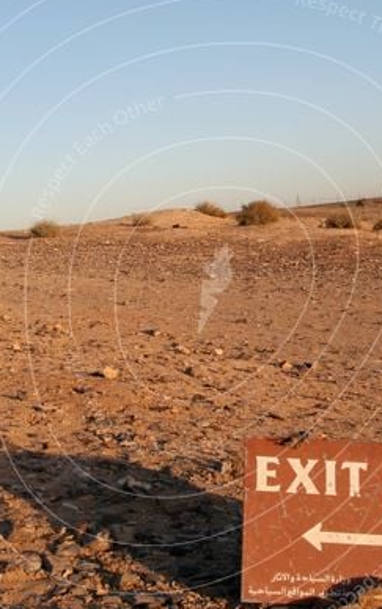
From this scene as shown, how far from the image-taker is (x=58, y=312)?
13.0 m

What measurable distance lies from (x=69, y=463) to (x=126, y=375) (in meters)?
2.50

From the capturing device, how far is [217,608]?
4.78 m

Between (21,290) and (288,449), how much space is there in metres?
10.7

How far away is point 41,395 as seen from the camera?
26.9 ft

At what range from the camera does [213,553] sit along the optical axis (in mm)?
5386

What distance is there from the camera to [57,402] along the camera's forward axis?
8.07 m

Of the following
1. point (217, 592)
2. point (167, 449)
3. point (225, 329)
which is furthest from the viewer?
point (225, 329)

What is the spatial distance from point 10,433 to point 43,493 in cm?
118

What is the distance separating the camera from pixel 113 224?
2913cm

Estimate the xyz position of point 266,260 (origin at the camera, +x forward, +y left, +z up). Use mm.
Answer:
(20204, -1528, 886)

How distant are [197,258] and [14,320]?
8.93 meters

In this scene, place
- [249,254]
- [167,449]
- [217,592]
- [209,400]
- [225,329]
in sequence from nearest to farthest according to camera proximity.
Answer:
[217,592], [167,449], [209,400], [225,329], [249,254]

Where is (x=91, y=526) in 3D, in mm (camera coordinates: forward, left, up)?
(5674, 564, -1264)

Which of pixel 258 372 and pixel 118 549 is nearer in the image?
pixel 118 549

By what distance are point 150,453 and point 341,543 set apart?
234 centimetres

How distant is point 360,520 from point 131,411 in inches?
135

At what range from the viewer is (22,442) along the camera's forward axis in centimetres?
699

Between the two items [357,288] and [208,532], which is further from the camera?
[357,288]

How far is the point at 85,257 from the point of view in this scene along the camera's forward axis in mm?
20904

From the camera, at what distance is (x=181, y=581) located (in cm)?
506

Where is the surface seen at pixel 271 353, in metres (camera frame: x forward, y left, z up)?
(10.68, -0.86, -0.52)

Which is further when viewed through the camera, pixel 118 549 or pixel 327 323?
pixel 327 323
